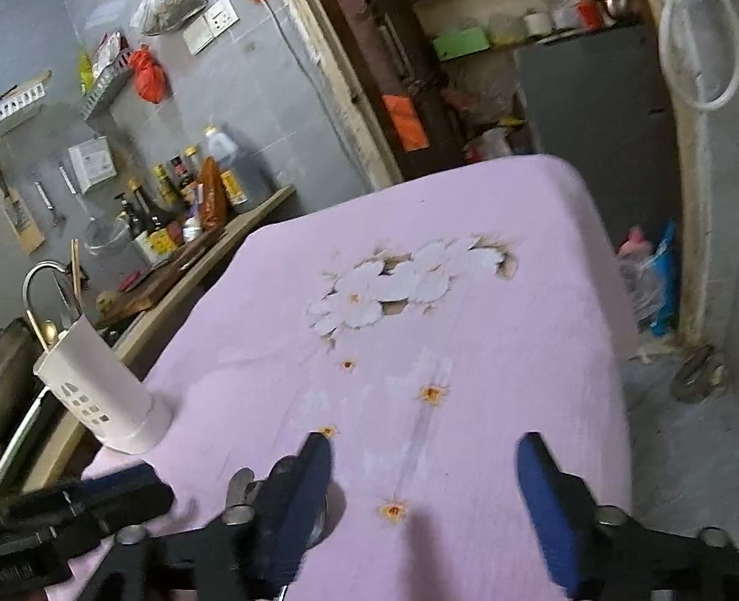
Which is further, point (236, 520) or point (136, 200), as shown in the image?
point (136, 200)

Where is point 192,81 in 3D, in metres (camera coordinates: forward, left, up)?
(0.833, 0.495, 0.597)

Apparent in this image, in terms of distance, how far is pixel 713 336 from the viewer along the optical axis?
730 mm

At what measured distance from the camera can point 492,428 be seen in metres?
0.16

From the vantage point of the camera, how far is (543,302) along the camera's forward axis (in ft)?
0.70

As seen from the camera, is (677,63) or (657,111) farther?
(657,111)

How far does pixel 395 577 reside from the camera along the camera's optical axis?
0.12 meters

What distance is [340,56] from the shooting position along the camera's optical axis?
0.74m

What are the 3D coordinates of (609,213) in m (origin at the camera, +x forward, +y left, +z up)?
(1.022, -0.748, 0.300)

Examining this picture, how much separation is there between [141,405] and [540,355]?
33.0cm

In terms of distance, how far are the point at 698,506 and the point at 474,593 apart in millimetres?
843

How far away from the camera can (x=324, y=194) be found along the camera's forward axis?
94.7 centimetres

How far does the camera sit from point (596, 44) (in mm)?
741

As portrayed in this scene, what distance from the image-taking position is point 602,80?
0.80 m

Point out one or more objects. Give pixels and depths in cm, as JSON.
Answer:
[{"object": "counter", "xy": [218, 253], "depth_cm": 74.0}]

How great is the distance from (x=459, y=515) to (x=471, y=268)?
0.618 ft

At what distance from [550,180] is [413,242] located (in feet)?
0.50

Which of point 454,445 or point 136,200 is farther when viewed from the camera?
point 136,200
